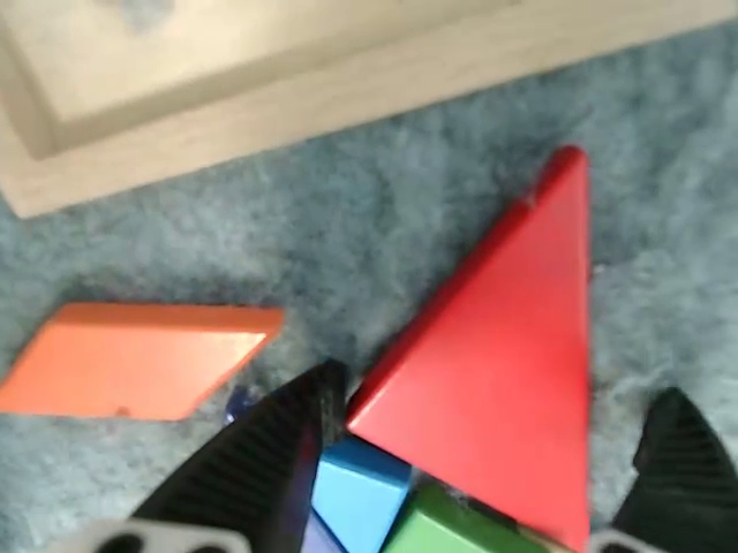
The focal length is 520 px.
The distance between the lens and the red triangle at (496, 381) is 102 millimetres.
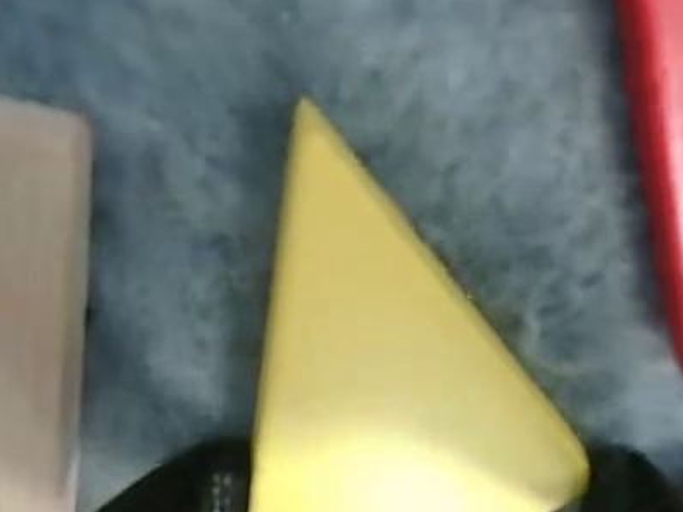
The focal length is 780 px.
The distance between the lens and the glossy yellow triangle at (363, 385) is 96 millimetres.
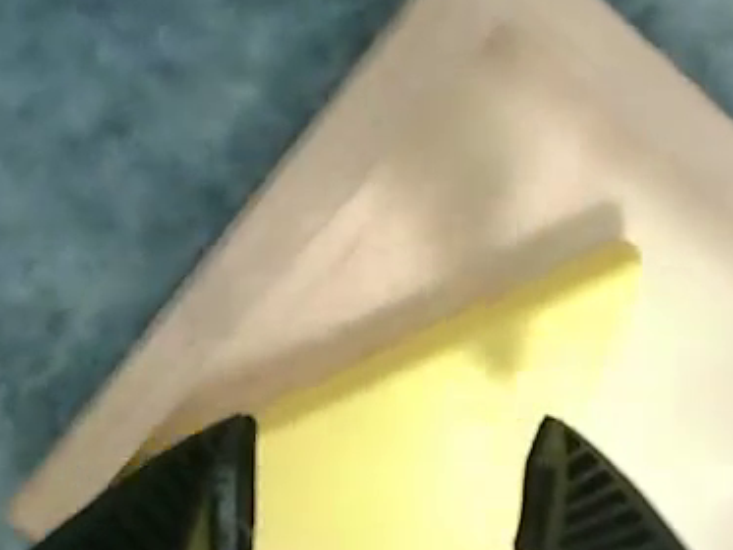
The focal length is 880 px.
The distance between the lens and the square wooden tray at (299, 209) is 124 millimetres.
